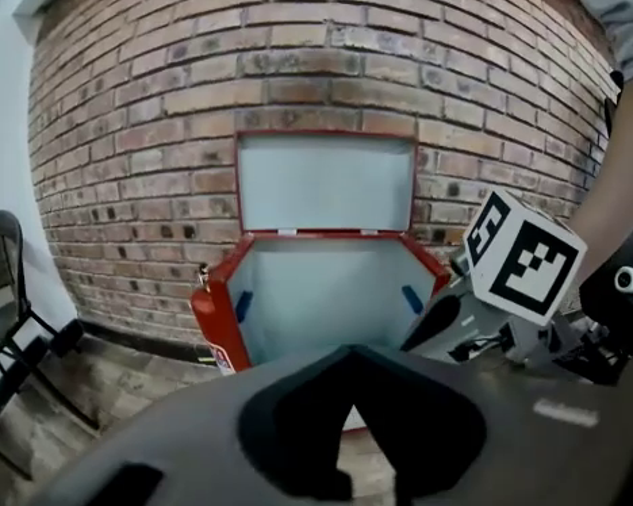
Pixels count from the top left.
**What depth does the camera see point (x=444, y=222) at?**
Somewhere near 436 mm.

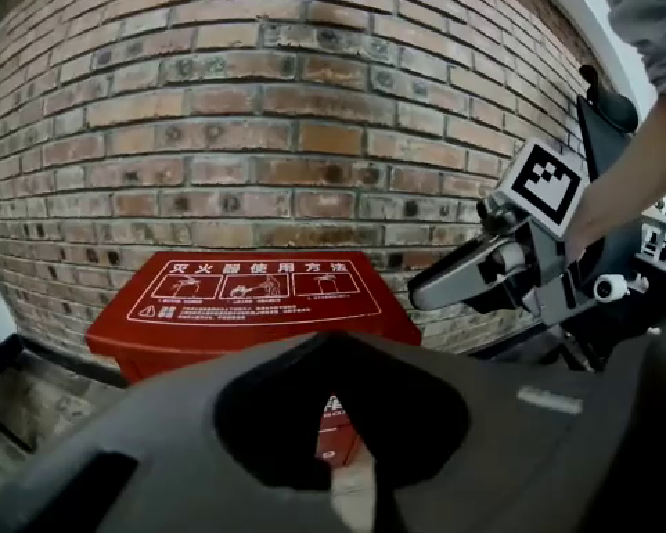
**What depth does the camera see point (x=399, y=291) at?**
Somewhere near 497 mm.

